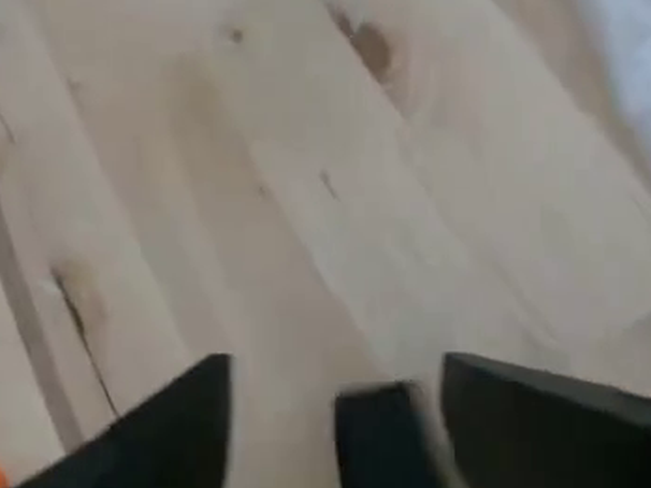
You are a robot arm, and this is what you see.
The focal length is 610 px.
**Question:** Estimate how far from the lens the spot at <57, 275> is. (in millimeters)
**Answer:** 178

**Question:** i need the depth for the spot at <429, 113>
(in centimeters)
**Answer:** 18

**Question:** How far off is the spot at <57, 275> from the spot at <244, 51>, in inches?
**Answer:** 4

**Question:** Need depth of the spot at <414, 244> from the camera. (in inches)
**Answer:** 7

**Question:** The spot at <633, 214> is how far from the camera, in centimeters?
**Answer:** 17

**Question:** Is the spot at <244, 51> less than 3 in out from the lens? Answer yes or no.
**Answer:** no

